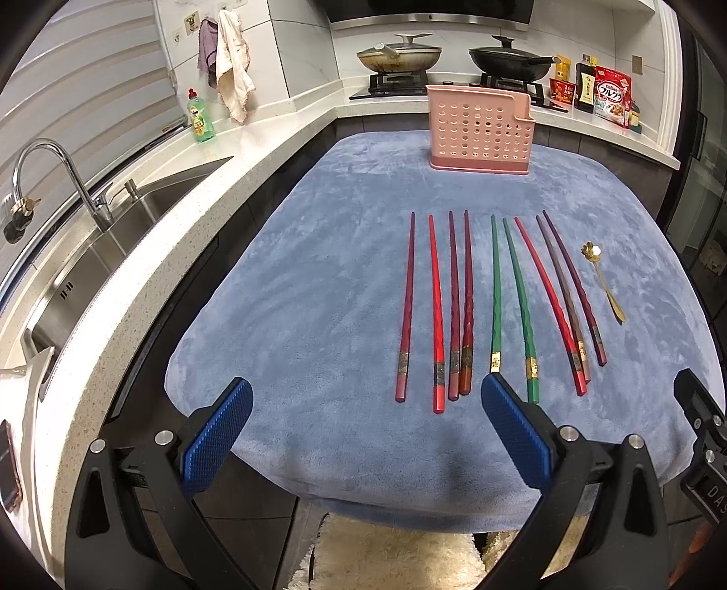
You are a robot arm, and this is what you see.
| camera range to point (128, 352) (cm) | 21.5 |
| camera range to point (531, 417) (cm) | 7.4 |
| viewer distance to point (553, 315) (cm) | 22.1 |
